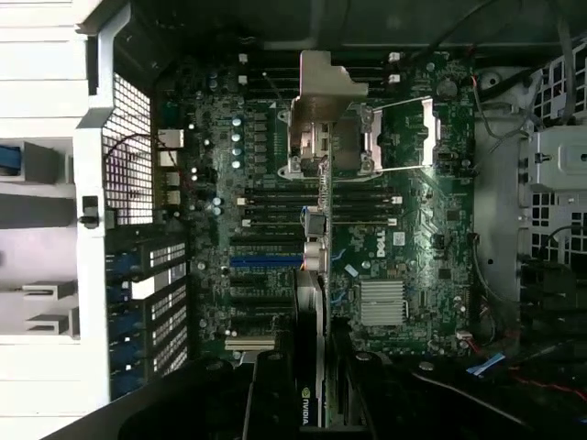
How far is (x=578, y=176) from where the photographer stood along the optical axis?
279mm

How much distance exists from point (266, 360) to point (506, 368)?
0.898 ft

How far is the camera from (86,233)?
21.6 centimetres

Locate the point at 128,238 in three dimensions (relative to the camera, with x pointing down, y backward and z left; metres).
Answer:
(0.011, -0.277, 0.126)

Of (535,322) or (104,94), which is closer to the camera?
(104,94)

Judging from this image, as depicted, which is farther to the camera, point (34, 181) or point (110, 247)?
point (34, 181)

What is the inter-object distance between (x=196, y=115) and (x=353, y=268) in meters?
0.220

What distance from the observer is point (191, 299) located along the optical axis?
36.9 cm

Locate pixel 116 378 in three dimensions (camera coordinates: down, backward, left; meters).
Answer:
(0.105, -0.244, 0.120)

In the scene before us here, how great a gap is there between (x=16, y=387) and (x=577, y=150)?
22.85 inches

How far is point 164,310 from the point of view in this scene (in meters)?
0.300

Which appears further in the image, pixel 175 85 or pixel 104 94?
pixel 175 85

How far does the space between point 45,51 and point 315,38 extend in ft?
0.938

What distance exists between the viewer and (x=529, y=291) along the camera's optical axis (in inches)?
12.15

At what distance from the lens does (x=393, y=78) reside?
0.341 meters

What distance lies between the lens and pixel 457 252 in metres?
0.362

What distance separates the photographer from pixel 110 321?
247mm

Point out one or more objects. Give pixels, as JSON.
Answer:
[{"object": "gpu", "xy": [312, 276]}]
